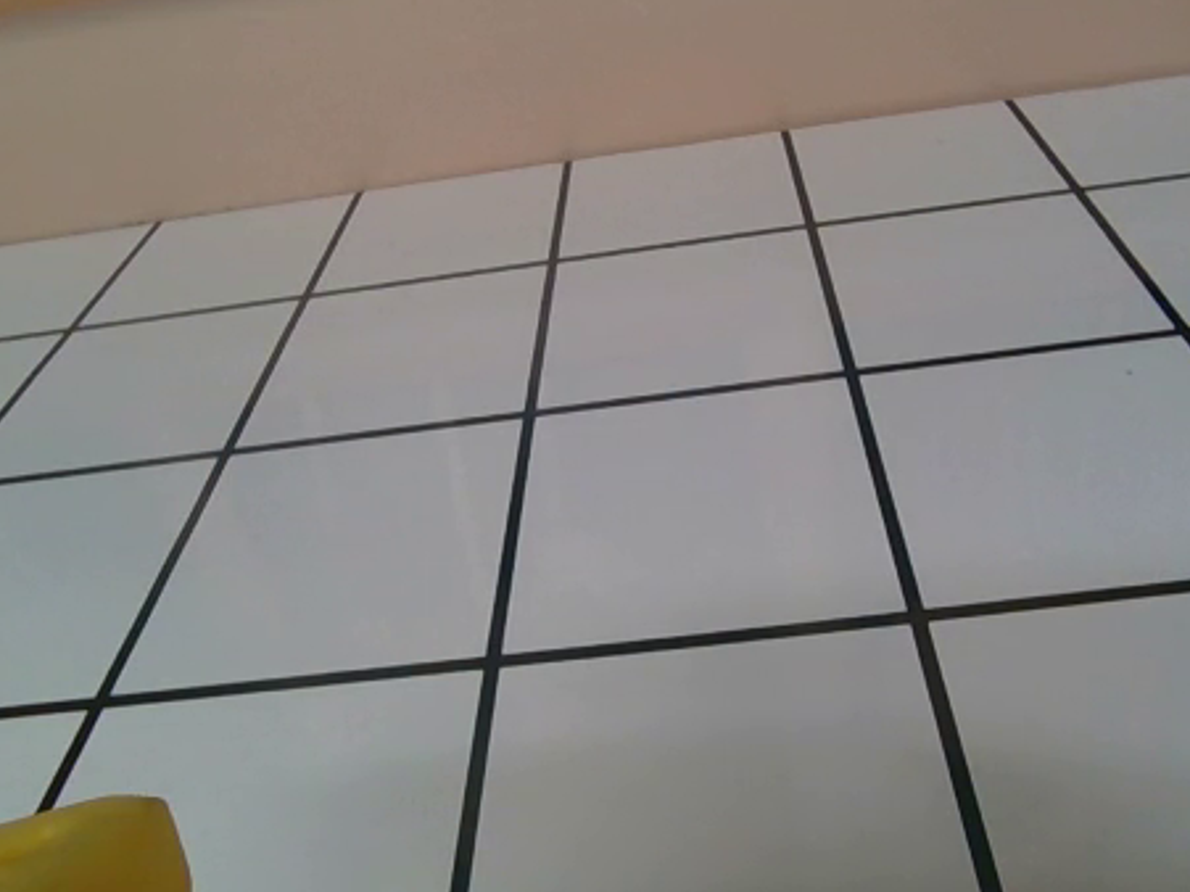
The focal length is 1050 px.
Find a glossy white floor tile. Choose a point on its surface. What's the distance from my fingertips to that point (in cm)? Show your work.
Where the fingertips would meet: pixel (687, 844), depth: about 9.3 cm
Glossy white floor tile: pixel (726, 882), depth: about 19.5 cm
Ahead = object depth - fingertip depth = 19.5 - 9.3 = 10.2 cm
Right of the fingertips: about 1.0 cm
Down from the fingertips: about 4.5 cm
Total distance = sqrt(ahead^2 + right^2 + down^2) = sqrt(10.2^2 + 1.0^2 + 4.5^2) = 11.2 cm
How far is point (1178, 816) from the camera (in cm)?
19.2
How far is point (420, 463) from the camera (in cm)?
31.4
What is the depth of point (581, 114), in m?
0.469
